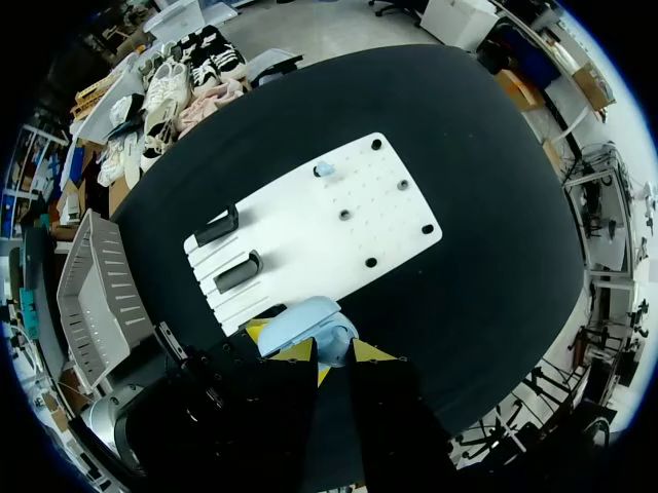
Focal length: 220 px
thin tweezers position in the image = Not found.
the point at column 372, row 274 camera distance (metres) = 0.243
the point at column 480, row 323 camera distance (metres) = 0.253
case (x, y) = column 308, row 327
